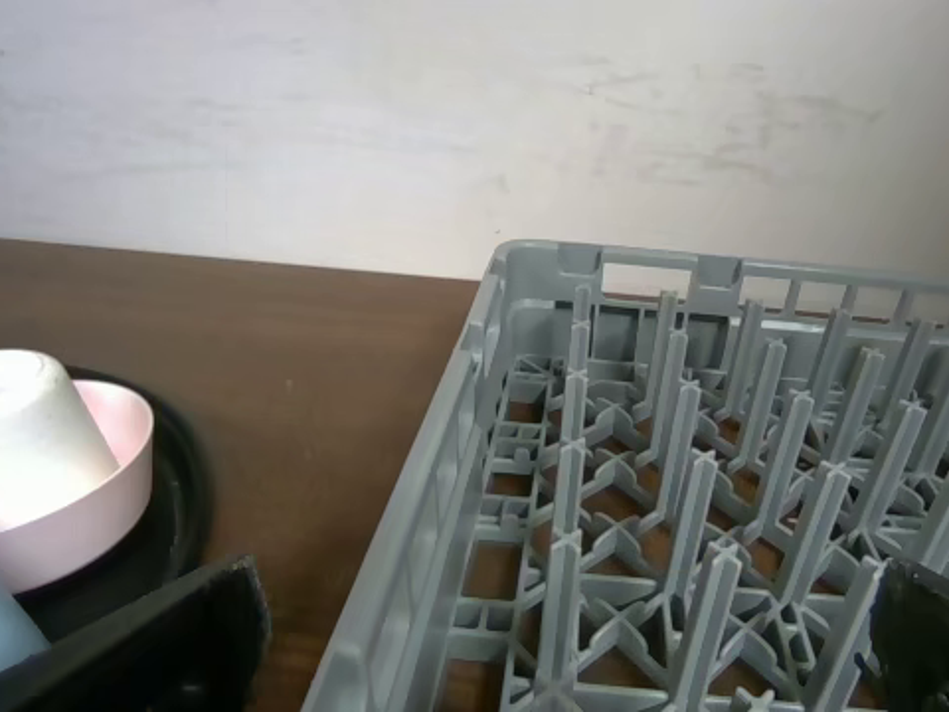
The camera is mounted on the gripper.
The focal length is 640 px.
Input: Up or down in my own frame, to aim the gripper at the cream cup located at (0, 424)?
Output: To aim directly at the cream cup located at (0, 424), the end effector must shift, in its own frame, down.
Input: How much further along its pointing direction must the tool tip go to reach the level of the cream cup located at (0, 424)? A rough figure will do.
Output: 148 millimeters forward.
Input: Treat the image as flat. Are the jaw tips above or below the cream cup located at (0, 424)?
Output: In the image, the jaw tips are below the cream cup located at (0, 424).
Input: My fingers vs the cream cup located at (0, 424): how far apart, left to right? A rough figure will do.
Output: For the cream cup located at (0, 424): 229 millimeters left.
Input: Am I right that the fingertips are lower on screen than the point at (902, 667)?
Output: No.
